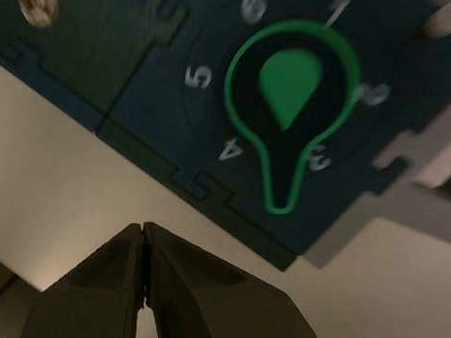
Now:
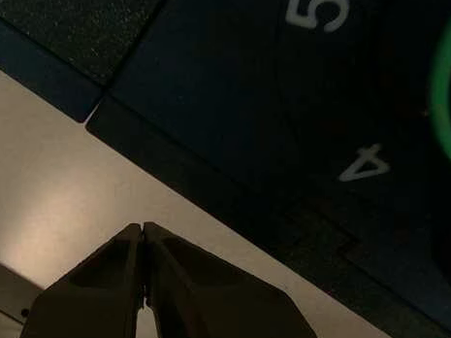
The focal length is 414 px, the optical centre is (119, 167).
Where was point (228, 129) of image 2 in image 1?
[164, 134]
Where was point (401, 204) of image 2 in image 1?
[253, 173]
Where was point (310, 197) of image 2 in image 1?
[208, 171]
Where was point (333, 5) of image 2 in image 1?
[204, 73]
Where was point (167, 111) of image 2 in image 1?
[134, 125]
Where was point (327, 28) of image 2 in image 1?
[202, 86]
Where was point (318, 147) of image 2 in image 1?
[208, 142]
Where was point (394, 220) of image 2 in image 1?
[251, 183]
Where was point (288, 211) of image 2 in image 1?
[198, 179]
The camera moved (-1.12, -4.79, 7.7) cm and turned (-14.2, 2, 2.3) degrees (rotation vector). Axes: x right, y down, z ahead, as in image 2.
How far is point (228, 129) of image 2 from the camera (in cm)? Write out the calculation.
Same point in image 1: (164, 134)
Lens distortion: small
With the camera's turn undone = (164, 134) rotated by (14.2, -2, -2.3) degrees = (148, 25)
Parallax in y = 25 - 129 = -104 px
Pixels from centre = 25 - 167 = -142 px
Depth = (focal length × move down - pixels from centre × move ahead) / parallax = (414 × (-4.79) - (-142) × 7.7) / (-104) = (-1983.06 - (-1093.4)) / (-104) = -889.66 / (-104) = 8.6 cm
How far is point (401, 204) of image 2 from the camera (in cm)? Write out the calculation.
Same point in image 1: (253, 173)
Lens distortion: small
With the camera's turn undone = (253, 173) rotated by (14.2, -2, -2.3) degrees = (239, 64)
Parallax in x = 239 - 401 = -162 px
Pixels from centre = 239 - 119 = 120 px
Depth = (focal length × move right - pixels from centre × move ahead) / parallax = (414 × (-1.12) - 120 × 7.7) / (-162) = (-463.68 - 924) / (-162) = -1387.68 / (-162) = 8.6 cm
